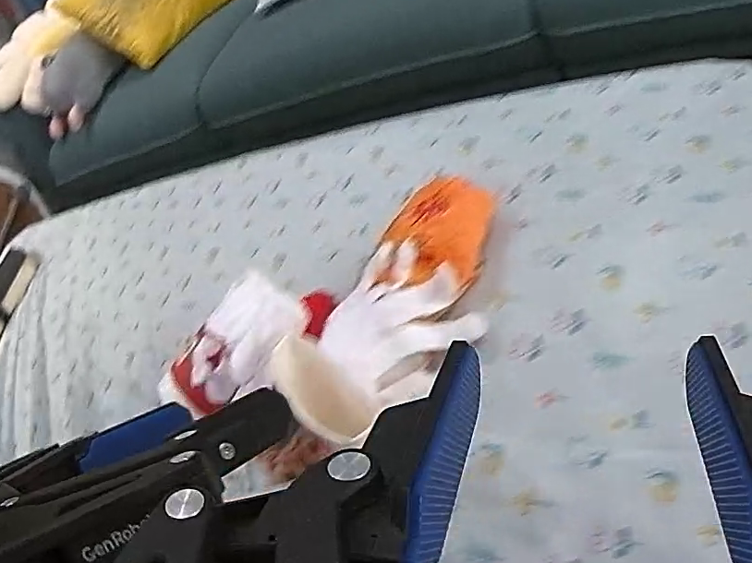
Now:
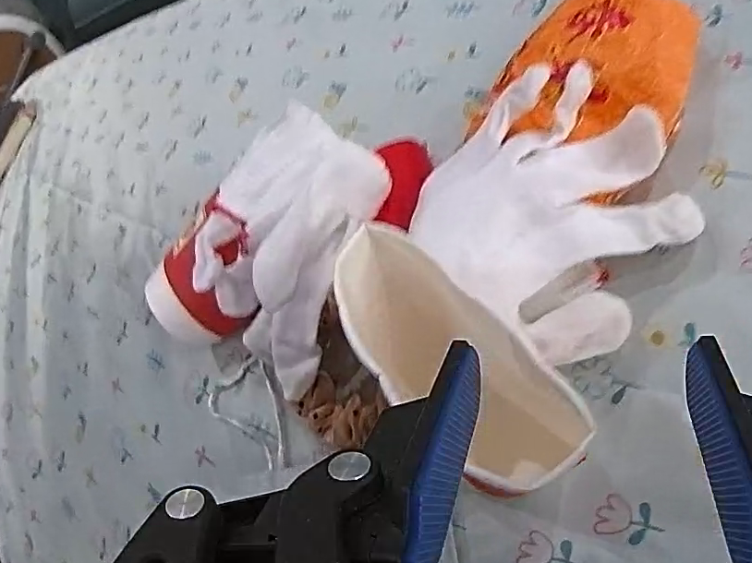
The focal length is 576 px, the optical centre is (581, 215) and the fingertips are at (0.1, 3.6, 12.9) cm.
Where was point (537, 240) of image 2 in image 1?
[385, 344]
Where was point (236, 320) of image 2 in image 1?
[219, 403]
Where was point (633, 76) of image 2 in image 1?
[449, 242]
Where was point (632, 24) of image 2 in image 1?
[448, 210]
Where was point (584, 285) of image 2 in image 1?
[415, 367]
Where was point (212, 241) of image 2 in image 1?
[205, 353]
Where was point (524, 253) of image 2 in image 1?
[378, 351]
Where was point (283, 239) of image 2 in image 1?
[245, 350]
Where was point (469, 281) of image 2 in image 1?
[349, 368]
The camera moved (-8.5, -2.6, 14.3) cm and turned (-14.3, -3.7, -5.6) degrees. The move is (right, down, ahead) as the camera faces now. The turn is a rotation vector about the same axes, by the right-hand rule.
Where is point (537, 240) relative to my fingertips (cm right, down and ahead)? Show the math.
Same point in image 1: (385, 344)
Lens distortion: too large to triangulate
Depth ~ 19.4 cm
Right of the camera = (x - centre x) * depth / focal length = (537 - 581) * 19.4 / 576 = -1.5 cm
Down from the camera = (y - centre y) * depth / focal length = (240 - 215) * 19.4 / 576 = 0.8 cm
Offset = (right, down, depth) - fingertips = (-1.5, 0.8, 19.4) - (0.1, 3.6, 12.9) = (-1.6, -2.8, 6.5) cm
Between the fingers? no
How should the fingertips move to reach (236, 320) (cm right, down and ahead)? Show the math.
Same point in image 1: (219, 403)
Lens distortion: too large to triangulate
Depth ~ 23.2 cm
Right of the camera ~ -16.3 cm
Down from the camera ~ 4.9 cm
Offset = (right, down, depth) - fingertips = (-16.3, 4.9, 23.2) - (0.1, 3.6, 12.9) = (-16.4, 1.3, 10.3) cm
Between the fingers? no
